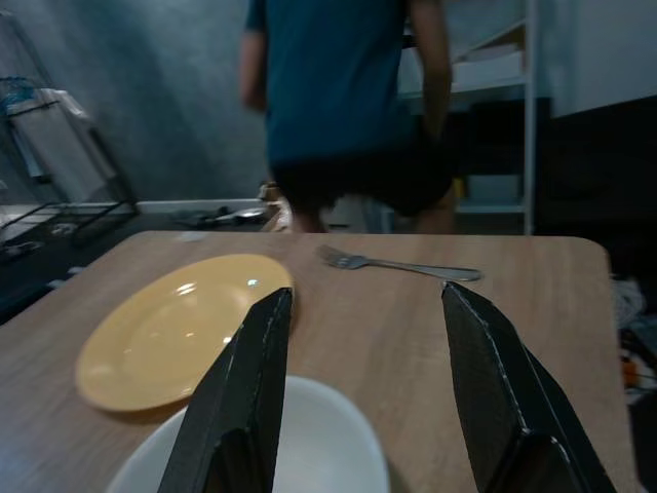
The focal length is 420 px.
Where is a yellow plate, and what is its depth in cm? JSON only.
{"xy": [170, 329], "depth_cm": 43.9}
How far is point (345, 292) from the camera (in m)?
0.430
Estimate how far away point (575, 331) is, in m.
0.317
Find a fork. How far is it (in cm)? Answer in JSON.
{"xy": [399, 266], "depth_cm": 43.8}
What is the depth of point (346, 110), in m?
0.915
